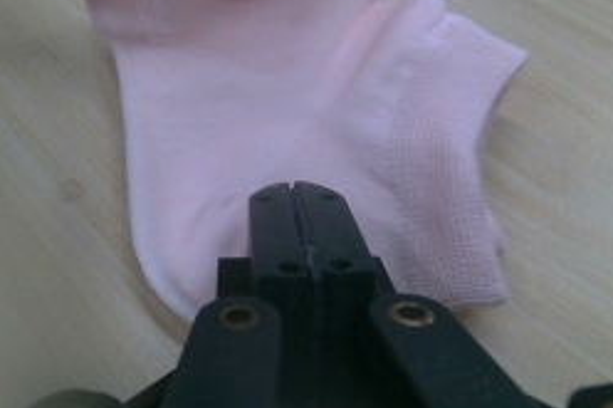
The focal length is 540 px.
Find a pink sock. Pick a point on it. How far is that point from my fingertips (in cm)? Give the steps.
Where the fingertips would meet: at (286, 228), depth ≈ 11.2 cm
Pink sock: at (297, 80), depth ≈ 12.4 cm
Ahead = object depth − fingertip depth = 12.4 − 11.2 = 1.2 cm
Right of the fingertips ≈ 0.4 cm
Down from the fingertips ≈ -3.3 cm
Straight-line distance = √(ahead² + right² + down²) = √(1.2² + 0.4² + (-3.3)²) = 3.5 cm
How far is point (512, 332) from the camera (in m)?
0.107
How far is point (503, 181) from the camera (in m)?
0.127
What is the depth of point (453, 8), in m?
0.161
